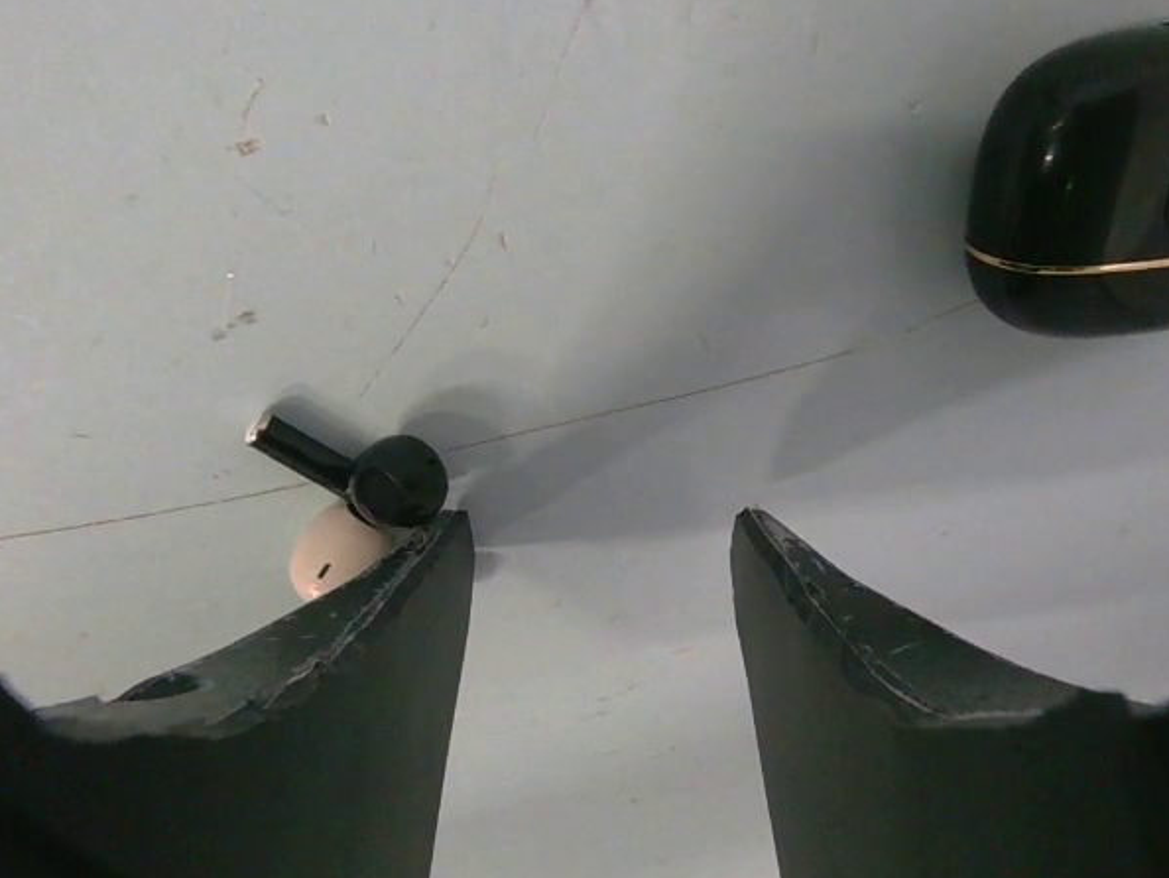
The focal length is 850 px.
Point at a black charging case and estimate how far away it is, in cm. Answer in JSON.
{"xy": [1168, 134], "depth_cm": 11.5}
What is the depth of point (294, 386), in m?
0.13
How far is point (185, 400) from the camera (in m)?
0.13
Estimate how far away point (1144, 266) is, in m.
0.12
